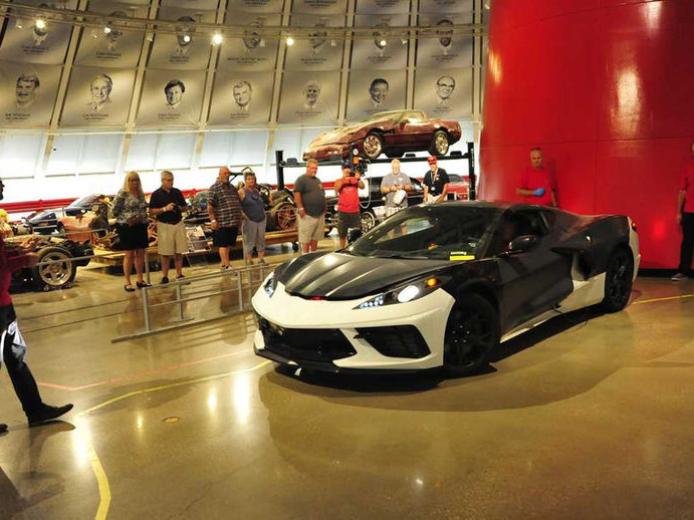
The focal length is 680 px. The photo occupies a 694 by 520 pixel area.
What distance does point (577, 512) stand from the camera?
121 inches

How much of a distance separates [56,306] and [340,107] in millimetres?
18267

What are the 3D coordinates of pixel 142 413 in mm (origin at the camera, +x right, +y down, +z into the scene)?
(-1390, 1039, 4620)

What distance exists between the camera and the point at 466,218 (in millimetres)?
5695

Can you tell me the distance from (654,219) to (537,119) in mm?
1988

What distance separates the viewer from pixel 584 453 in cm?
369

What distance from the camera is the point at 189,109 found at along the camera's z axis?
23839 mm

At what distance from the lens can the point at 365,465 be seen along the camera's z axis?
364cm

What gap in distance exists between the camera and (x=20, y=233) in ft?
41.1

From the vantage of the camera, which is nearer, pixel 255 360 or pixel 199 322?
pixel 255 360

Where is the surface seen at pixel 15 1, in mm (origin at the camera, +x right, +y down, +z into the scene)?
(-9540, -7444, 19590)

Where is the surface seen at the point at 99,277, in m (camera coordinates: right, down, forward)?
(-4.18, 0.30, 11.52)

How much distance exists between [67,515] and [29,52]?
66.9ft

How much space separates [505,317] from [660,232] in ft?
14.4

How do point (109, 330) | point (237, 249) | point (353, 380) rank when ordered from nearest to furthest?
point (353, 380)
point (109, 330)
point (237, 249)

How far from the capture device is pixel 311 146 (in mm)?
14341

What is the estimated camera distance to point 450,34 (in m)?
25.8

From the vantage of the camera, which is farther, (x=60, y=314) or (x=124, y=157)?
(x=124, y=157)

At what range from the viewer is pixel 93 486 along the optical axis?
3558 millimetres

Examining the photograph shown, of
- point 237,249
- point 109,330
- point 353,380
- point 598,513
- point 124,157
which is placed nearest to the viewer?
point 598,513

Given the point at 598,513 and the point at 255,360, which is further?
the point at 255,360

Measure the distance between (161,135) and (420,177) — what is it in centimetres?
1034

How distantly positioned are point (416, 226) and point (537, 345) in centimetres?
144
